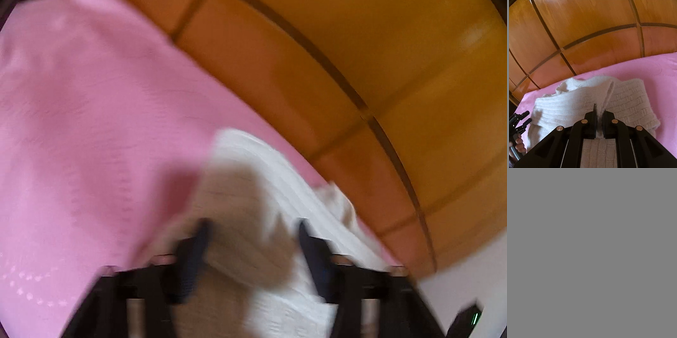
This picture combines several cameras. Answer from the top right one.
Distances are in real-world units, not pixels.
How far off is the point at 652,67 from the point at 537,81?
2.288 feet

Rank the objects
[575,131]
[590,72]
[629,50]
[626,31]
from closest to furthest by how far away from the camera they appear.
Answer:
[575,131] → [626,31] → [629,50] → [590,72]

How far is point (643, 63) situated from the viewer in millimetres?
269

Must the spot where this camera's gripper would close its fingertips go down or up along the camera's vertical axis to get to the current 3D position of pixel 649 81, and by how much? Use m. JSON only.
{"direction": "up", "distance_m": 0.050}

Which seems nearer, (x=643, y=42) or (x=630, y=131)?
(x=630, y=131)

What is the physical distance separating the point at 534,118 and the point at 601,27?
47.2 centimetres

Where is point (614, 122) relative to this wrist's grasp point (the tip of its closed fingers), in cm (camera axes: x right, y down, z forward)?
(1.6, 0.2, -4.9)

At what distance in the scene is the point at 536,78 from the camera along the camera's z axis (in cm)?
46.8

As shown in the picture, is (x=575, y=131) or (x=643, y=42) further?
(x=643, y=42)

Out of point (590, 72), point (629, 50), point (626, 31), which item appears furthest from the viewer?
point (590, 72)

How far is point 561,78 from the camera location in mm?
451

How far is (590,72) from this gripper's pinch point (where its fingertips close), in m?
0.26

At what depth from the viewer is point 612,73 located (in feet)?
0.99

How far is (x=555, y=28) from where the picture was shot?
242 millimetres

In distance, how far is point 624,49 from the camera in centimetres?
30.4

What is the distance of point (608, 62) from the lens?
0.36m

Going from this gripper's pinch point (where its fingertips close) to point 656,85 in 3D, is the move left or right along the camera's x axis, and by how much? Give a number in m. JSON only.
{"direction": "right", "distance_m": 0.183}

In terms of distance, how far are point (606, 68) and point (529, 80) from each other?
0.58 meters

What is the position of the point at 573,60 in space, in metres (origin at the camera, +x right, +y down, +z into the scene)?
(-0.094, -0.112, 0.363)

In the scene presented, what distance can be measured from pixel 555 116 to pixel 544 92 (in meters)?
0.31

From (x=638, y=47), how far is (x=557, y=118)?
416 mm

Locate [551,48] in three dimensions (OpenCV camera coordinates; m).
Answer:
(-0.201, -0.168, 0.314)

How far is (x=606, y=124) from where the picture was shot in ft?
0.26

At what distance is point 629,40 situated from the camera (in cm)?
26.8

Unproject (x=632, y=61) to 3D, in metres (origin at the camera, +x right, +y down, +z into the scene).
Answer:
(0.169, -0.100, 0.304)

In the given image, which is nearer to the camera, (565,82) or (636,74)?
(636,74)

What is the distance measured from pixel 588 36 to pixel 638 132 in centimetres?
32.6
